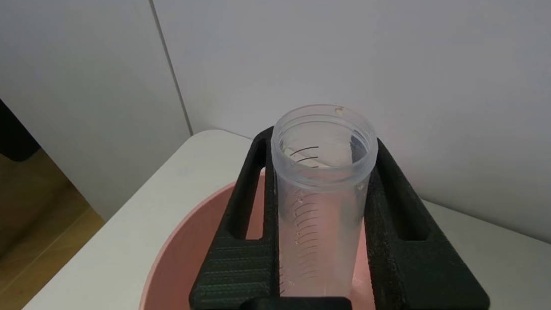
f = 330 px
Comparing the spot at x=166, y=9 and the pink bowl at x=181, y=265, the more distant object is the spot at x=166, y=9.
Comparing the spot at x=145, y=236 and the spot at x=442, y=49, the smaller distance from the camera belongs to the spot at x=442, y=49.
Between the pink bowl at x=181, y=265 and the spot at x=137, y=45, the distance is 21.9 centimetres.
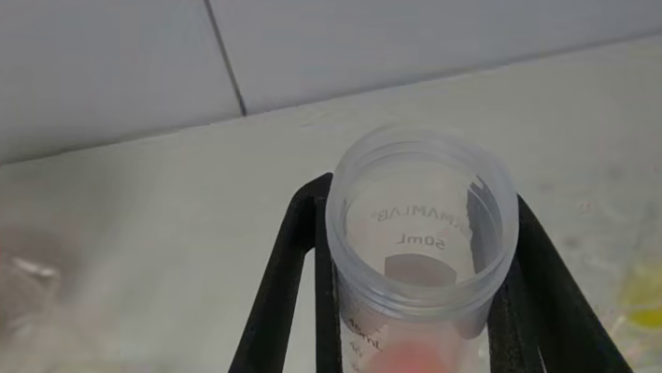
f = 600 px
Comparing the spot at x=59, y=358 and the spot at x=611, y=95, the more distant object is the spot at x=611, y=95.
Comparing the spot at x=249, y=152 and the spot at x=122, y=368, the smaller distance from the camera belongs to the spot at x=122, y=368.
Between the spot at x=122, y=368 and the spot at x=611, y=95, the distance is 38.6 centimetres.
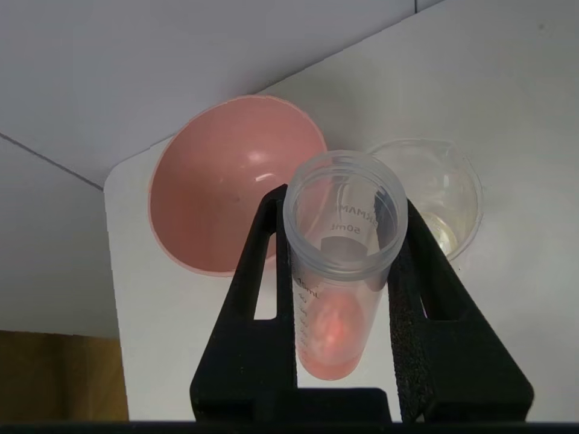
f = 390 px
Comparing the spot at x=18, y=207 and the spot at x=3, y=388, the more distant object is the spot at x=3, y=388.
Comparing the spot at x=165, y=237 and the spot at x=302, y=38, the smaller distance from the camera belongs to the spot at x=165, y=237.
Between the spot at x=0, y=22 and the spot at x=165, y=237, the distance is 19.3 centimetres.
